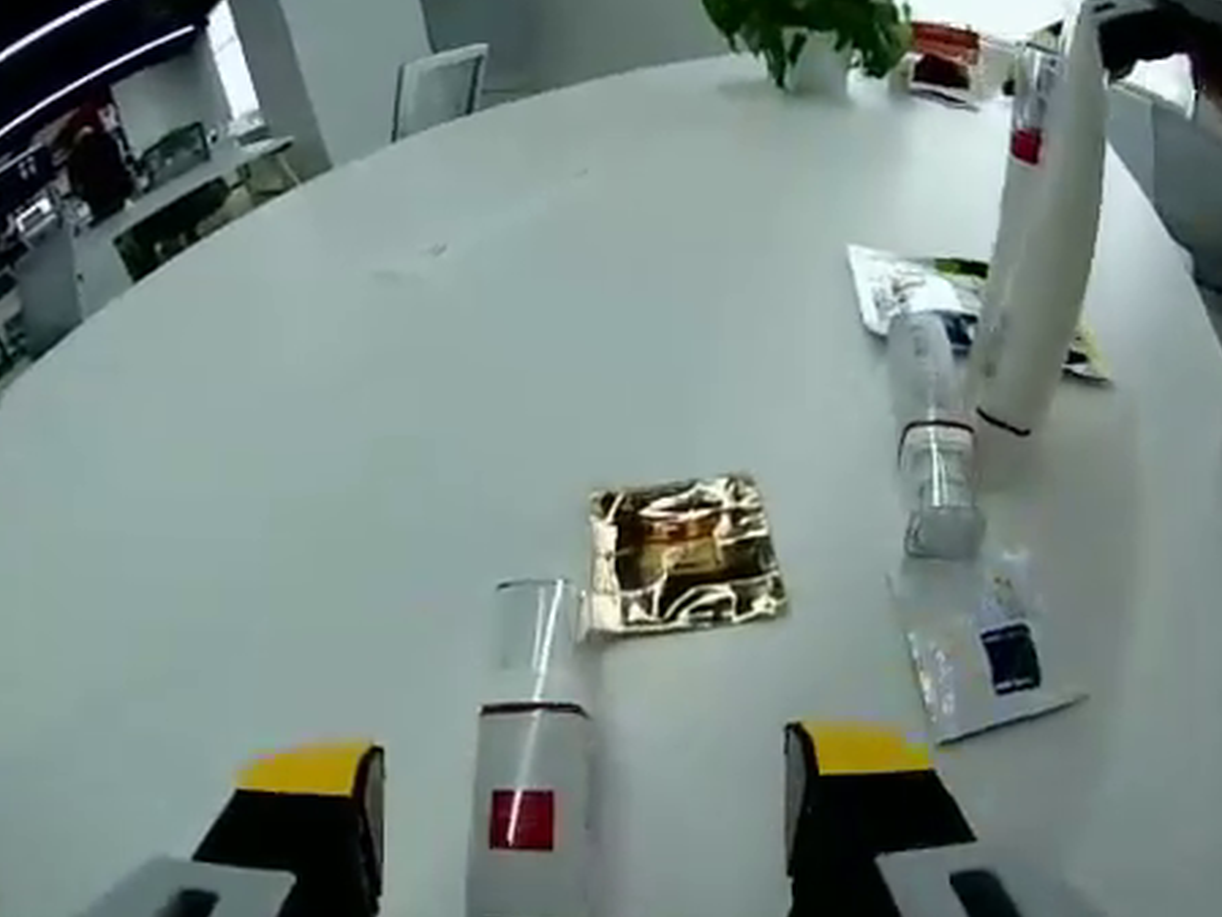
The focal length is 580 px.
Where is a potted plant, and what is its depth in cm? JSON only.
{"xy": [815, 14], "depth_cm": 63.4}
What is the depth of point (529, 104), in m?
0.917
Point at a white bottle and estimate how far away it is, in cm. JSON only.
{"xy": [1027, 333], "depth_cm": 13.8}
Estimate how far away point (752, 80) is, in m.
0.914
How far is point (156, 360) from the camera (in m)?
0.404
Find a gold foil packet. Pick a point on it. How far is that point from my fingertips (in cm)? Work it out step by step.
Where the fingertips would meet: at (560, 690), depth ≈ 12.4 cm
Gold foil packet: at (681, 551), depth ≈ 19.3 cm
Ahead = object depth − fingertip depth = 19.3 − 12.4 = 6.9 cm
Right of the fingertips ≈ 4.0 cm
Down from the fingertips ≈ -2.2 cm
Total distance = √(ahead² + right² + down²) = √(6.9² + 4.0² + (-2.2)²) = 8.3 cm
